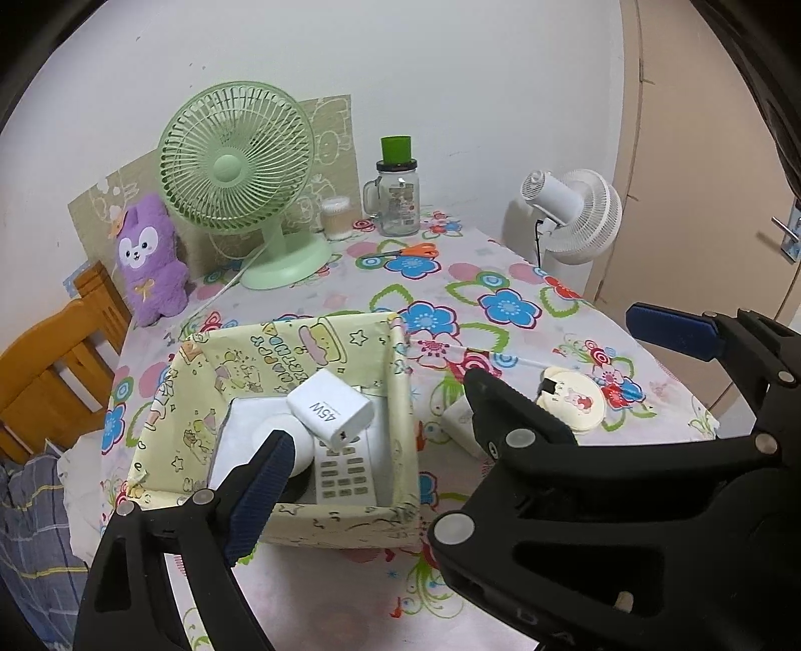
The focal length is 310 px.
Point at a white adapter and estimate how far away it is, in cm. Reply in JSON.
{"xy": [335, 412], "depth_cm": 21.7}
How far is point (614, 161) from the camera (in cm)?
83.3
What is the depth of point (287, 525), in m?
0.129
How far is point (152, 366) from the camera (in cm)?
34.1
